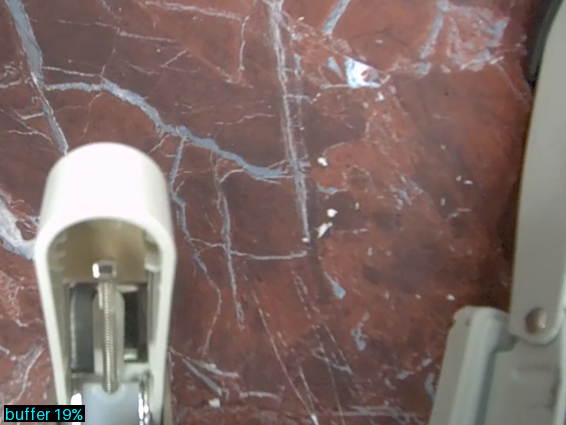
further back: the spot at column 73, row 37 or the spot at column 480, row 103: the spot at column 480, row 103
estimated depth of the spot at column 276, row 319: 14.3 cm
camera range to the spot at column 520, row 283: 14.9 cm
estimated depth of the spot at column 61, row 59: 14.5 cm
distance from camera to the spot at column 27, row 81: 14.0 cm
